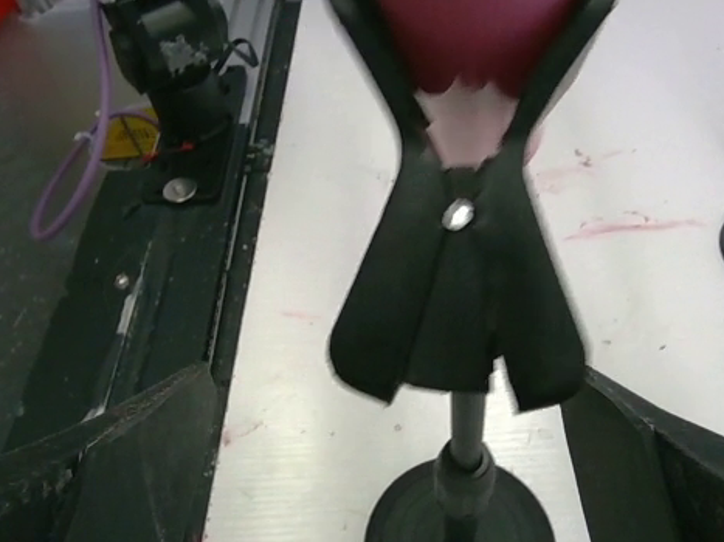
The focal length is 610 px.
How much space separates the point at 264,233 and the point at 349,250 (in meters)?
0.08

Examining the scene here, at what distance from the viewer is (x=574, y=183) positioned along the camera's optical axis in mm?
515

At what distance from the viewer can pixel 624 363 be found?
1.325 ft

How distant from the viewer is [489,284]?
9.1cm

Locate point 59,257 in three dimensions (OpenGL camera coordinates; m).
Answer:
(-0.250, 0.010, -0.524)

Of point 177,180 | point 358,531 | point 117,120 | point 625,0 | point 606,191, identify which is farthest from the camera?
point 625,0

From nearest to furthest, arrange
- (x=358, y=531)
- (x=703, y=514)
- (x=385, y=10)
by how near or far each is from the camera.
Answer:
(x=703, y=514), (x=385, y=10), (x=358, y=531)

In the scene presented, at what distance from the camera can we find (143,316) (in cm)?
47.6

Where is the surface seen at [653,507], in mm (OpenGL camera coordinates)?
(45, -37, -89)

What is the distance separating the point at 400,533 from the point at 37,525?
0.29 metres

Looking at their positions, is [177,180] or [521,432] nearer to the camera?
[521,432]

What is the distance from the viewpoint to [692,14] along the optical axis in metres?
0.66

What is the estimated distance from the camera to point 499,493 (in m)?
0.35

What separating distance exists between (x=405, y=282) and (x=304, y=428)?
12.96 inches

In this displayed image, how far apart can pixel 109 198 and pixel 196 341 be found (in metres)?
0.19

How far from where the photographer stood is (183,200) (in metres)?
0.55

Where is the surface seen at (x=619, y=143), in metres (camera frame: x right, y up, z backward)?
(0.234, 0.117, -0.541)

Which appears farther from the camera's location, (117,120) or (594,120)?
(117,120)

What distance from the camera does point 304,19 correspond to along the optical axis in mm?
729

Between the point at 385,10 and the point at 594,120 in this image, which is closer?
the point at 385,10

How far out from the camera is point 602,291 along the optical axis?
0.44 m

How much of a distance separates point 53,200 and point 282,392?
0.30 m

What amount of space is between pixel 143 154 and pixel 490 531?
1.527 feet
